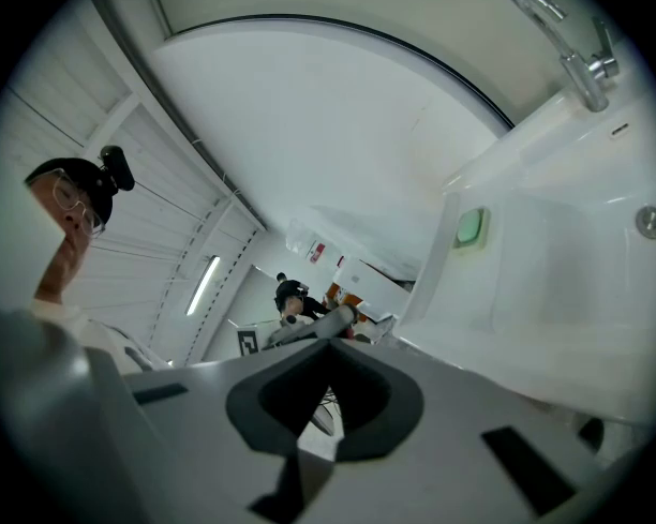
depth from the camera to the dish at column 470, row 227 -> Roughly 30 cm
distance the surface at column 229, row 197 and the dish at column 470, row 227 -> Roughly 272 cm
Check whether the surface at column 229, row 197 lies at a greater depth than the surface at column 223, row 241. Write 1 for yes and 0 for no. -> 0
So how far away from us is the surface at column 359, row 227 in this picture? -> Roughly 122 cm
